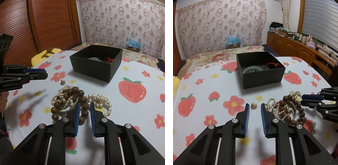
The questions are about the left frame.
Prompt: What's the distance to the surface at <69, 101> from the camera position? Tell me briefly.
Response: From the viewpoint of this photo, the surface at <69, 101> is 0.153 metres away.

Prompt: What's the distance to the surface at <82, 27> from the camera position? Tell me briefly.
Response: From the viewpoint of this photo, the surface at <82, 27> is 1.889 metres away.

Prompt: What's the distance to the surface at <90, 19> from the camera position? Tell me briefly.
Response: From the viewpoint of this photo, the surface at <90, 19> is 1.611 metres away.

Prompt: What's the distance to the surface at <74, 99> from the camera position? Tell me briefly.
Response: From the viewpoint of this photo, the surface at <74, 99> is 0.152 metres away.

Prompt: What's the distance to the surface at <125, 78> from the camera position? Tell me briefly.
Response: From the viewpoint of this photo, the surface at <125, 78> is 0.199 metres away.

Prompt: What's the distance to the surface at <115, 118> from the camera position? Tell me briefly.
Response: From the viewpoint of this photo, the surface at <115, 118> is 0.124 metres away.

